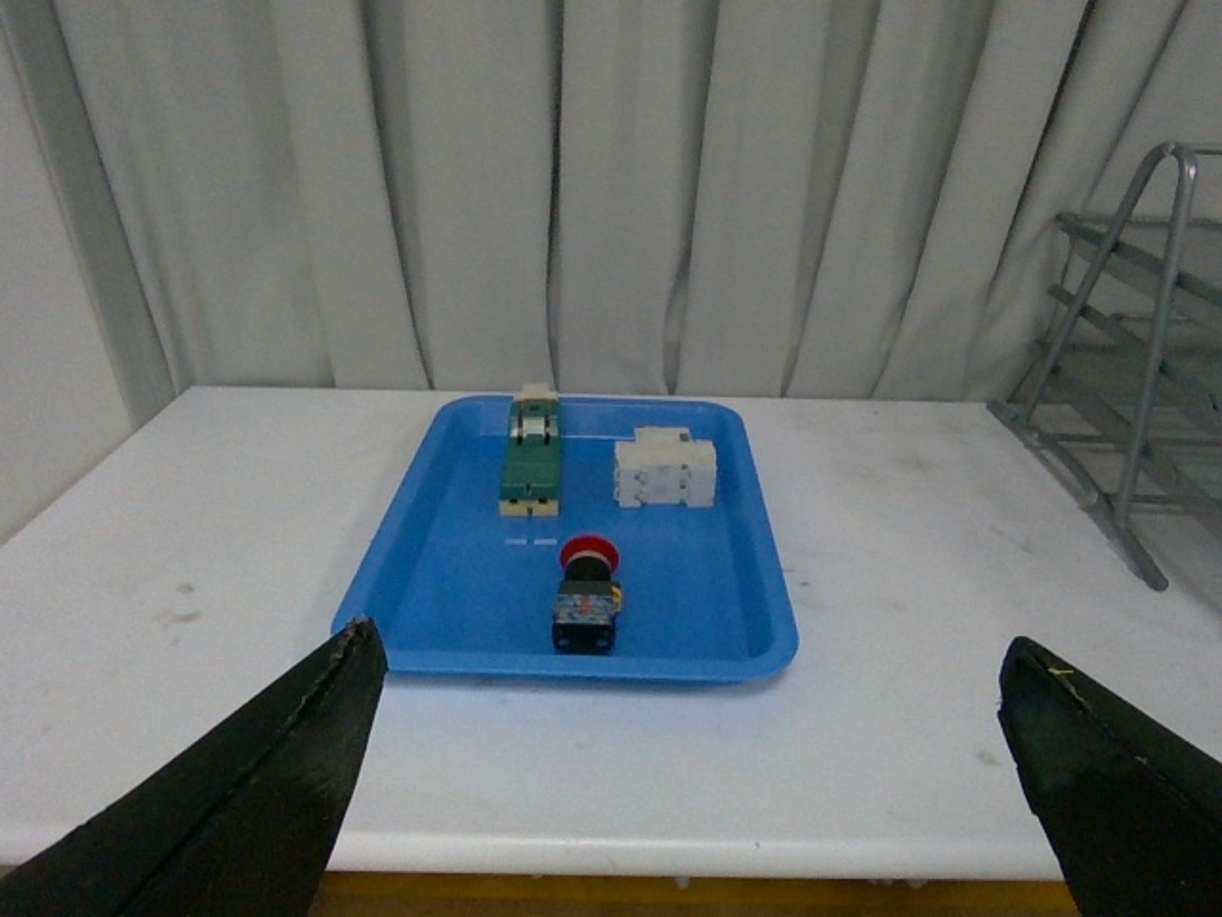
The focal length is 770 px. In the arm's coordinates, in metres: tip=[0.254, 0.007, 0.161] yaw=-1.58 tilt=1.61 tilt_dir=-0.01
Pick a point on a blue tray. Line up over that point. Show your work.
Blue tray: pixel (743, 553)
Where the gripper would land: below the image
Error right in the image ≈ 0.090 m
Error up in the image ≈ 0.356 m
Image right, in the arm's axes = (cos(yaw), sin(yaw)) = (cos(-1.58), sin(-1.58)) = (-0.009, -1.000)
Image up, in the arm's axes = (-sin(yaw), cos(yaw)) = (1.000, -0.009)
Move = error right × image right + error up × image up = 0.090 × (-0.009, -1.000) + 0.356 × (1.000, -0.009) = (0.355, -0.093) m
New position = tip + move = (0.254, 0.007) + (0.355, -0.093) = (0.609, -0.086) m
Distance to move = √(0.355² + (-0.093)²) = 0.367 m
Lined up before the move (within 0.02 m)? 0.367 ≥ 0.02, so no
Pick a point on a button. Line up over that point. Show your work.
Button: pixel (585, 593)
Where the gripper would land: below the image
Error right in the image ≈ -0.018 m
Error up in the image ≈ 0.289 m
Image right, in the arm's axes = (cos(yaw), sin(yaw)) = (cos(-1.58), sin(-1.58)) = (-0.009, -1.000)
Image up, in the arm's axes = (-sin(yaw), cos(yaw)) = (1.000, -0.009)
Move = error right × image right + error up × image up = -0.018 × (-0.009, -1.000) + 0.289 × (1.000, -0.009) = (0.289, 0.015) m
New position = tip + move = (0.254, 0.007) + (0.289, 0.015) = (0.543, 0.022) m
Distance to move = √(0.289² + 0.015²) = 0.289 m
Lined up before the move (within 0.02 m)? 0.289 ≥ 0.02, so no
